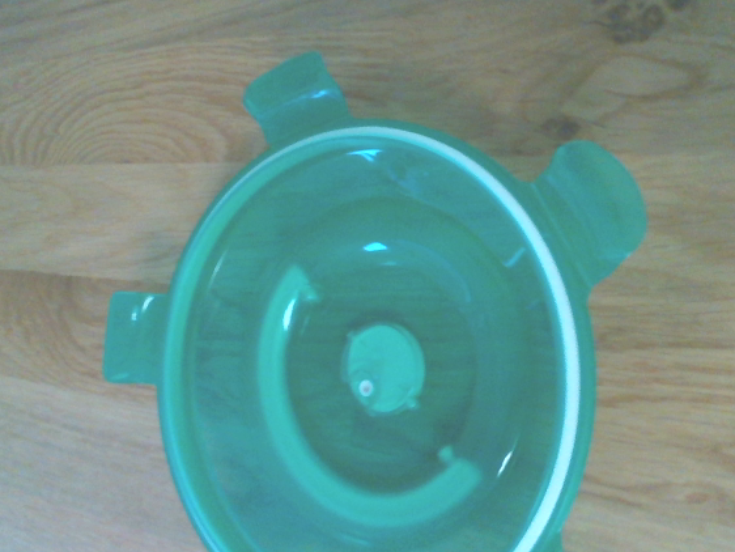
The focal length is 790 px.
Is the distance from the camera to the point at (111, 122) greater than the distance to the point at (668, 400)?
=> Yes
What's the z-distance of the point at (625, 468) from the camera?
=> 22.9cm
Tell me the distance from the camera to the point at (432, 62).
=> 27.1cm
Is it the point at (135, 107) or the point at (603, 505) that's closer to the camera?
=> The point at (603, 505)
How far from the camera would you say the point at (723, 145) is?
=> 22.4cm
Please compute the straight-line distance between the point at (668, 400) and the point at (625, 468).
=> 2.3cm
